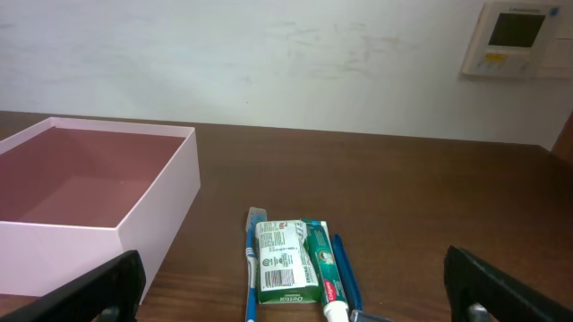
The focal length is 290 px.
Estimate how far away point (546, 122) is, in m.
0.614
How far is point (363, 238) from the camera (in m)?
0.349
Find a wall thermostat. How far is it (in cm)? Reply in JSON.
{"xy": [516, 27], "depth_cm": 51.8}
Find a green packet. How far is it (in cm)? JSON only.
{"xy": [287, 282], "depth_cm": 25.3}
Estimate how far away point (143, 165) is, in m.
0.405
